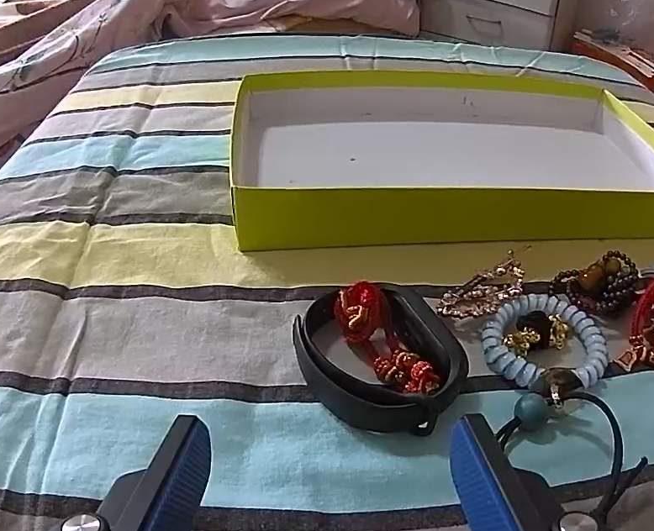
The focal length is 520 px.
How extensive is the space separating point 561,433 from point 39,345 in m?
0.206

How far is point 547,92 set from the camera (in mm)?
352

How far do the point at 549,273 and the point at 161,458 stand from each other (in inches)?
7.87

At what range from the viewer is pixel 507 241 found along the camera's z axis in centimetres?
25.0

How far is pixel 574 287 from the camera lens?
0.218m

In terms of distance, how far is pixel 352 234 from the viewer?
236 millimetres

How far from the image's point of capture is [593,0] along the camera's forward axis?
1.350 metres

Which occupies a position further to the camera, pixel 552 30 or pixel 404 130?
pixel 552 30

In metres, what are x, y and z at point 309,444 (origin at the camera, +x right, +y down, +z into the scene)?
(-0.006, 0.059, 0.164)

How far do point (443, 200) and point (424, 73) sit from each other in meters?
0.158

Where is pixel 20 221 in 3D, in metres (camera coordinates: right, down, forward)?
(-0.166, -0.026, 0.245)

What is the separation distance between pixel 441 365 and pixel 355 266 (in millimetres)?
70

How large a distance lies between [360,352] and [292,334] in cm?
2.8

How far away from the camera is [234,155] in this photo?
0.247 meters

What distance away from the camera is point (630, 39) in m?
1.360

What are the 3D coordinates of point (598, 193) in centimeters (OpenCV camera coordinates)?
(13.5, -3.7, 23.1)

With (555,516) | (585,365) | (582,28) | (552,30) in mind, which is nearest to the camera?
(555,516)

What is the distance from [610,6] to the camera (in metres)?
1.325

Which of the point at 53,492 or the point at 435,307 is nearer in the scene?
the point at 53,492

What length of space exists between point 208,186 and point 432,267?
0.131 metres

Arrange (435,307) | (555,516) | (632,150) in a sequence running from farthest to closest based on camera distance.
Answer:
(632,150) > (435,307) > (555,516)

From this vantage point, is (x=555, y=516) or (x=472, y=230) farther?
(x=472, y=230)

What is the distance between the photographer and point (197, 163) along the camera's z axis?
0.298 meters
